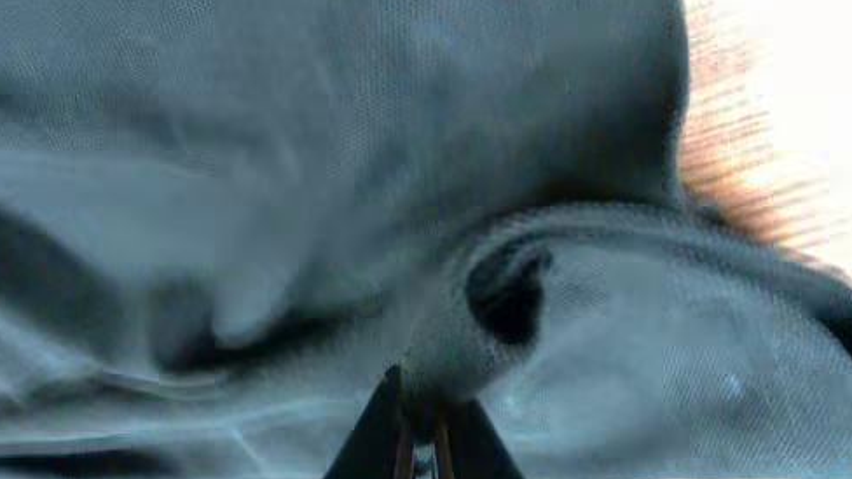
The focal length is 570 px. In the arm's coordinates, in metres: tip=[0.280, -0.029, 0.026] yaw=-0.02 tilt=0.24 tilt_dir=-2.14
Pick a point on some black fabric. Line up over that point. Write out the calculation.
Black fabric: at (578, 308)
Where the gripper would land: (451, 268)
Offset right in the picture ~ 0.027 m
Offset up in the picture ~ -0.007 m
Picture right, in the arm's axes = (cos(yaw), sin(yaw)) = (cos(-0.02), sin(-0.02)) = (1.000, -0.020)
Picture up, in the arm's axes = (-sin(yaw), cos(yaw)) = (0.020, 1.000)
Move = offset right * picture right + offset up * picture up = 0.027 * (1.000, -0.020) + (-0.007) * (0.020, 1.000) = (0.027, -0.008) m
Target = tip + move = (0.280, -0.029) + (0.027, -0.008) = (0.307, -0.037) m
Distance to move = sqrt(0.027**2 + (-0.008)**2) = 0.028 m
Lined up before moving (within 0.02 m)? 0.028 >= 0.02, so no
